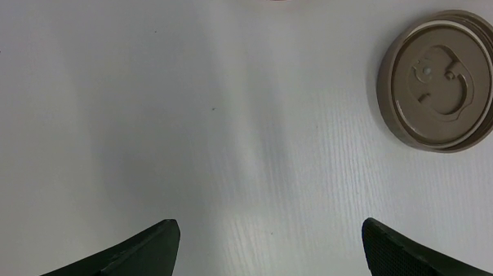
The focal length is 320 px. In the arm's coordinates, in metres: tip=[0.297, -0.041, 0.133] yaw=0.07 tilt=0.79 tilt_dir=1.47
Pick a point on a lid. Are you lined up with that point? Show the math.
Lid: at (445, 76)
Where the gripper would land if lowered vertically: (244, 197)
Offset right in the picture ≈ 0.175 m
Offset up in the picture ≈ 0.103 m
Picture right, in the arm's axes = (cos(yaw), sin(yaw)) = (cos(0.07), sin(0.07)) = (0.998, 0.070)
Picture up, in the arm's axes = (-sin(yaw), cos(yaw)) = (-0.070, 0.998)
Move = offset right × picture right + offset up × picture up = 0.175 × (0.998, 0.070) + 0.103 × (-0.070, 0.998) = (0.167, 0.115) m
New position = tip + move = (0.297, -0.041) + (0.167, 0.115) = (0.464, 0.074) m
Length of the move = √(0.167² + 0.115²) = 0.203 m
Lined up (within 0.02 m)? 0.203 ≥ 0.02, so no
